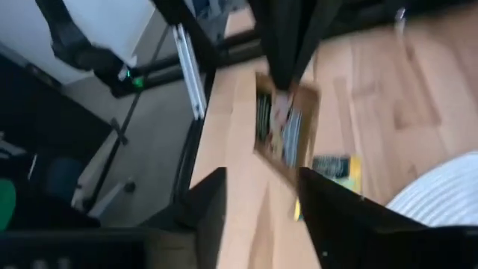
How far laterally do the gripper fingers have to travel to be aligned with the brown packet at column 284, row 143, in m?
right: 0.012 m
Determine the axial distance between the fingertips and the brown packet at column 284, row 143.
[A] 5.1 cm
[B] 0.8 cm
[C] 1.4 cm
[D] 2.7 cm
D
